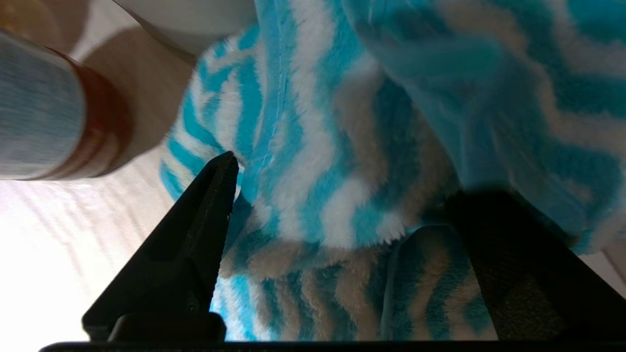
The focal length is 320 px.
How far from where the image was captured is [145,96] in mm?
199

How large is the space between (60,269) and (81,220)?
3.4 centimetres

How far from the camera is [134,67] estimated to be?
0.200m

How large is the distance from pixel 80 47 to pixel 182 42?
0.313ft

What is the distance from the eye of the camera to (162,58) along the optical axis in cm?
19.9

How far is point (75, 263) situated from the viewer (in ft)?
0.651

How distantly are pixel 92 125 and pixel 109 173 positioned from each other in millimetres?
44

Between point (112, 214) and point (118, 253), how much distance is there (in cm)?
2.4

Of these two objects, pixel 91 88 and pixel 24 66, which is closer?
pixel 24 66

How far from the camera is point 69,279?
0.198m

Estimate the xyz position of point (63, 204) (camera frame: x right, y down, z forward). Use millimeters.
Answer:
(-160, 18, 201)

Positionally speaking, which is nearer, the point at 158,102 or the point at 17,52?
the point at 17,52

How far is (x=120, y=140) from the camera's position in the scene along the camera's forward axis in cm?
18.9

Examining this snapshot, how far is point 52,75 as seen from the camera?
13.8 cm

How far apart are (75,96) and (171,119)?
5.3 centimetres

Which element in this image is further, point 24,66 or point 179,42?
point 179,42

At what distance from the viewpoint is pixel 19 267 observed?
20.1 centimetres

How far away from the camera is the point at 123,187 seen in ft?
0.651

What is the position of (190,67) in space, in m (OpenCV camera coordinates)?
(-0.077, -0.069, 0.197)

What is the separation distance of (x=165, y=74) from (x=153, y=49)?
18 millimetres

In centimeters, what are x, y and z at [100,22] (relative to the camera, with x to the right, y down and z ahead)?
(-13.8, -10.0, 20.2)
